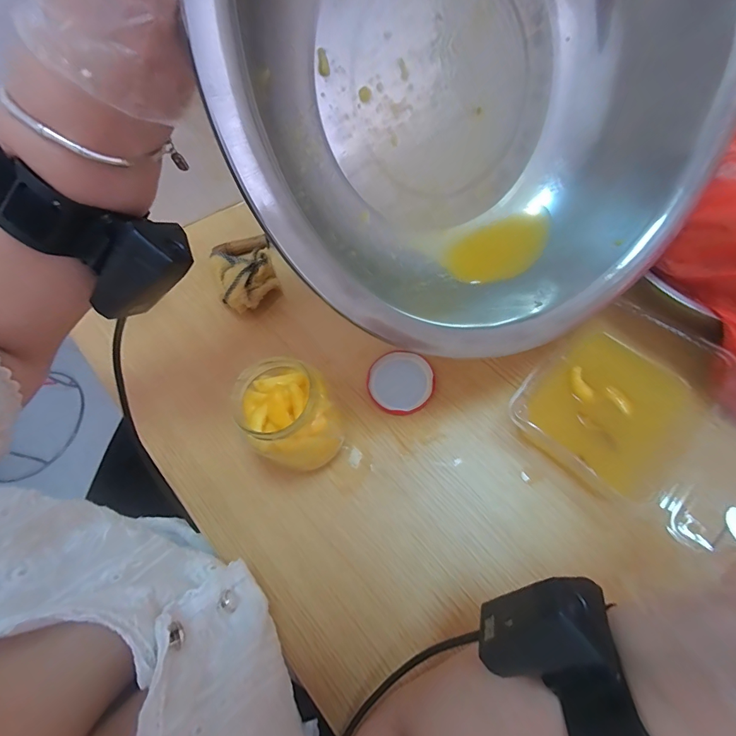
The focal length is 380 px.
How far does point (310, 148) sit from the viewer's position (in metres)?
0.29

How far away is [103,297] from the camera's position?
22.9cm

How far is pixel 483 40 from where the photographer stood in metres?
0.31

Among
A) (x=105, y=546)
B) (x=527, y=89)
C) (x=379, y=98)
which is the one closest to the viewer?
(x=105, y=546)

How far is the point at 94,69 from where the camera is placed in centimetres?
15.3

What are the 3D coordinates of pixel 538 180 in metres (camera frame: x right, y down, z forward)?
(0.165, -0.181, 0.365)

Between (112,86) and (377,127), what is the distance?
0.21 metres

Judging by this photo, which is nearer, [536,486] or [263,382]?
[263,382]

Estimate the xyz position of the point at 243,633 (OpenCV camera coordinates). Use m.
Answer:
(-0.084, 0.180, 0.257)

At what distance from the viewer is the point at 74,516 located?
9.92 inches

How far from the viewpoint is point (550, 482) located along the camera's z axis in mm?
346

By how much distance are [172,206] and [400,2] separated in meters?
0.38

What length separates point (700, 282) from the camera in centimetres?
33.8

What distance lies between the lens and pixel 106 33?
146 mm

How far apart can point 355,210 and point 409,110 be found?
0.09 meters

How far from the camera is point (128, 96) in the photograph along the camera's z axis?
0.538 ft

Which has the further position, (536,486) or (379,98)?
(536,486)

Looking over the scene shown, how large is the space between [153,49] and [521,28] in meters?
0.31

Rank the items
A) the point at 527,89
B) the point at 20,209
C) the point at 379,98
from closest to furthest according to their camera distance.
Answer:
the point at 20,209, the point at 379,98, the point at 527,89

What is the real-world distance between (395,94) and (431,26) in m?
0.05

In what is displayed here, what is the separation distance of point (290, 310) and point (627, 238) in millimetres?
358

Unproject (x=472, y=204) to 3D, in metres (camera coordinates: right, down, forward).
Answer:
(0.101, -0.157, 0.365)

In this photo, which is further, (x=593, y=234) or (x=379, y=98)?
(x=593, y=234)
